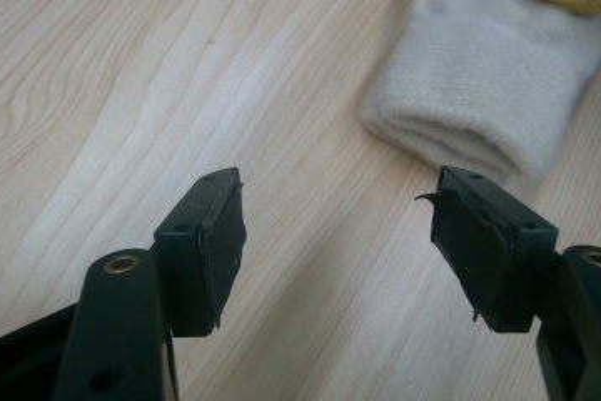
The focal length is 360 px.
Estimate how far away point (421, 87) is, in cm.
14.7
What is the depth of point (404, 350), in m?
0.15
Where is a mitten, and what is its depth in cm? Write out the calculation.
Pixel: (496, 92)
Endpoints: (405, 25), (573, 107)
Apparent span = sqrt((573 - 405)^2 + (107 - 25)^2) = 187 px
Physical span ≈ 7.9 cm
Depth = focal length * physical span / apparent span = 360 * 7.9 / 187 = 15.2 cm
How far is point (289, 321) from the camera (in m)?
0.14
